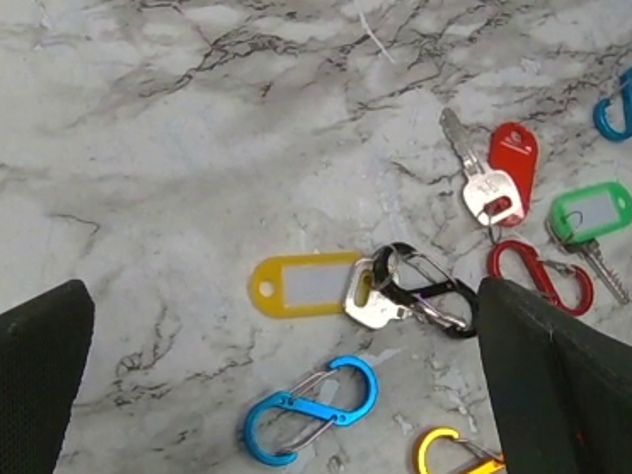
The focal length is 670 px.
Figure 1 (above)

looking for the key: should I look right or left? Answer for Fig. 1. Right.
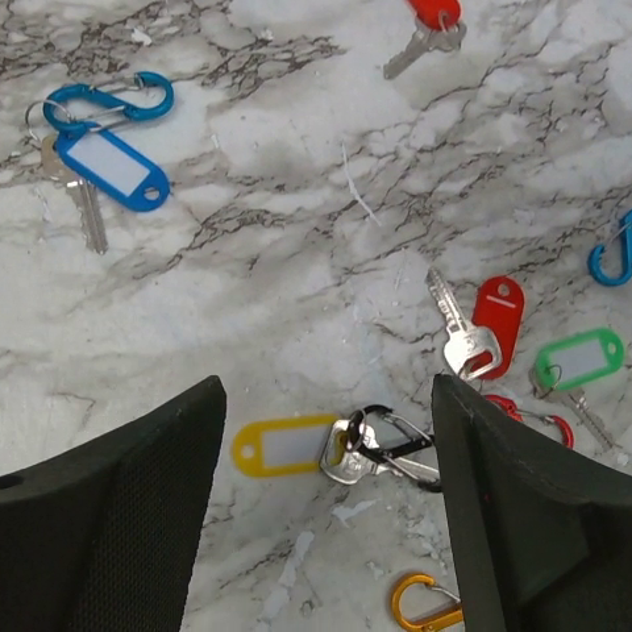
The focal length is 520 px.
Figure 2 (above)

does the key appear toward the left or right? Right.
